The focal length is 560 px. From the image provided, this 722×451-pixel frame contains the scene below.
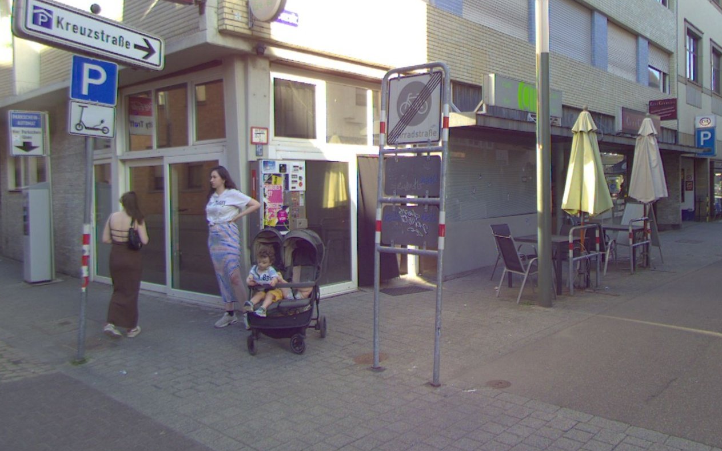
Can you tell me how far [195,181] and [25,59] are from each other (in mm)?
5323

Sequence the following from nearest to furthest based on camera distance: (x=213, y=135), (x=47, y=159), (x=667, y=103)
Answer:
(x=213, y=135) → (x=47, y=159) → (x=667, y=103)

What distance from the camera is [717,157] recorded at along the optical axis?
76.9 feet

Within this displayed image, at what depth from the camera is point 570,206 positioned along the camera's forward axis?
8.20 metres

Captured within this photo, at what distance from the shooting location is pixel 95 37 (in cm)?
559

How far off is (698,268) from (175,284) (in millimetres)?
8726

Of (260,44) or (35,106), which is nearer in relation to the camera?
(260,44)

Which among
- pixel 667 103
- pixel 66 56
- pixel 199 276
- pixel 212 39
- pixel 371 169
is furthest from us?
pixel 667 103

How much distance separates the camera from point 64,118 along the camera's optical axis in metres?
5.45

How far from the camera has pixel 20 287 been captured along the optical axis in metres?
9.82

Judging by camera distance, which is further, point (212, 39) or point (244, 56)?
point (244, 56)

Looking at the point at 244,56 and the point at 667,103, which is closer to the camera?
the point at 244,56

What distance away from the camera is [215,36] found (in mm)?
6419

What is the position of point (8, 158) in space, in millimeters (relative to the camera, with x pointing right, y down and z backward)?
(-8186, -1525, -13727)

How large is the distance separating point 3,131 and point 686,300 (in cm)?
1068

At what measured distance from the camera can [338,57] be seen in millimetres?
7709

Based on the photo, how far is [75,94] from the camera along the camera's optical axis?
5.53 meters

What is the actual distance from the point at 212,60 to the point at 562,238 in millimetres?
5367

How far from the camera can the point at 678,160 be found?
22.9m

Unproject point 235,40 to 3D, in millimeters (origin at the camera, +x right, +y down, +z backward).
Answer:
(-1458, -2068, -6574)

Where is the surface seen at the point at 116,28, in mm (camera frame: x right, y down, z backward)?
(-2453, -1916, -5784)

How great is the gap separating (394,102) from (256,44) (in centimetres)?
264

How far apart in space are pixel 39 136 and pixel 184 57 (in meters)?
4.46
